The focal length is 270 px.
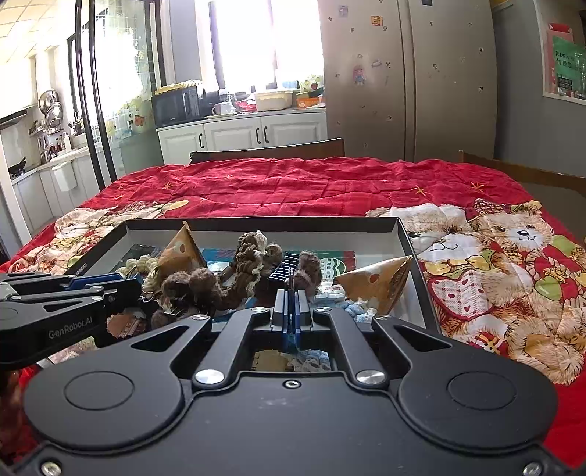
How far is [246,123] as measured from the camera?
171.2 cm

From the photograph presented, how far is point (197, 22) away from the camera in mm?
1669

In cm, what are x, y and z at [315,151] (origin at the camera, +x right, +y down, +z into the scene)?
(6.0, -22.9, 70.5)

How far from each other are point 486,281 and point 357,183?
275 millimetres

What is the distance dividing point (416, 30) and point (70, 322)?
147.6 cm

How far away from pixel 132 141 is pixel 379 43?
1.851 meters

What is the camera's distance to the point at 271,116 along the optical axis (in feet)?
5.433

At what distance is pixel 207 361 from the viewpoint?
6.1 centimetres

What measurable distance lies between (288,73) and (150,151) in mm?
1293

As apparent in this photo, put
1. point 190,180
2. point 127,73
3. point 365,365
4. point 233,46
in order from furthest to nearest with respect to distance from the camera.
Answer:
point 233,46
point 127,73
point 190,180
point 365,365

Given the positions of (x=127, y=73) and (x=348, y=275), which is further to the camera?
(x=127, y=73)

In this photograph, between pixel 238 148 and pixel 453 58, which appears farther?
pixel 238 148

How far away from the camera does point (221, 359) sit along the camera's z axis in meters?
0.063

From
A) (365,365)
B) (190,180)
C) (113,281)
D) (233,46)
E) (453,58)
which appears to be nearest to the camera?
(365,365)

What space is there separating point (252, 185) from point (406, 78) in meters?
1.085

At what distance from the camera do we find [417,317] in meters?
0.165

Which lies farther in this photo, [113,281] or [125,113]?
[125,113]

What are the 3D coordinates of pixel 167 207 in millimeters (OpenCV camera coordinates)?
(-211, -51, 427)

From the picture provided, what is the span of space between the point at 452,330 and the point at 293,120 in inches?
66.28

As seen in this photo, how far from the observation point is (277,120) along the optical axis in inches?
65.36

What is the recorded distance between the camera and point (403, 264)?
0.177 meters

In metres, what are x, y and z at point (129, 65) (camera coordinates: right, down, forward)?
(-1.336, -1.394, 1.600)

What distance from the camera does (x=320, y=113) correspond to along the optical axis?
1578mm
